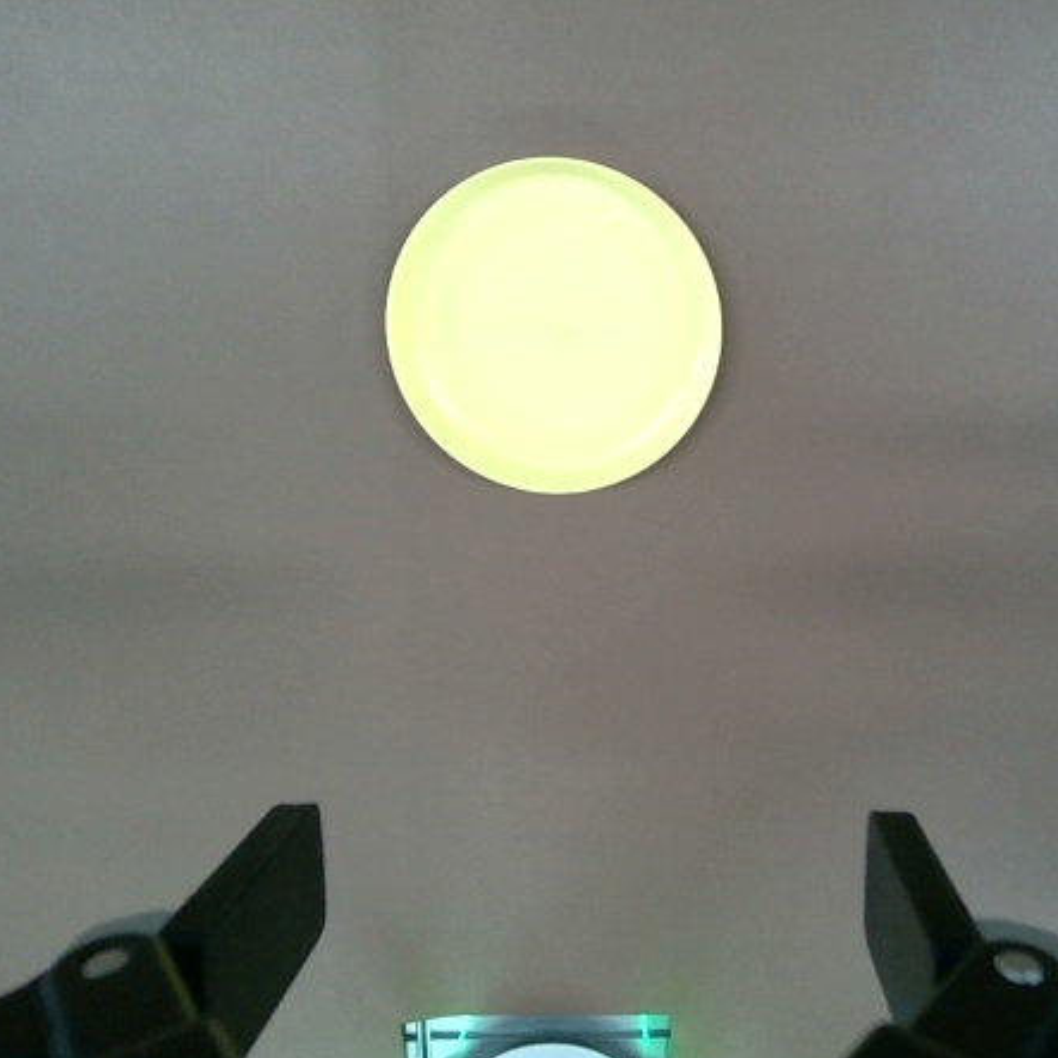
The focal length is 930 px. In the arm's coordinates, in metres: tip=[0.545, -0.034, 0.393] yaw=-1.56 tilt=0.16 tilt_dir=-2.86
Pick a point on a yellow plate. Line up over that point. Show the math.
Yellow plate: at (555, 316)
Where the gripper would land: (611, 421)
Error right in the picture ≈ -0.030 m
Error up in the picture ≈ 0.060 m
Picture right, in the arm's axes = (cos(yaw), sin(yaw)) = (cos(-1.56), sin(-1.56)) = (0.011, -1.000)
Picture up, in the arm's axes = (-sin(yaw), cos(yaw)) = (1.000, 0.011)
Move = error right × picture right + error up × picture up = -0.030 × (0.011, -1.000) + 0.060 × (1.000, 0.011) = (0.060, 0.031) m
New position = tip + move = (0.545, -0.034) + (0.060, 0.031) = (0.605, -0.003) m
Distance to move = √(0.060² + 0.031²) = 0.068 m
Lined up before moving (within 0.02 m)? 0.068 ≥ 0.02, so no
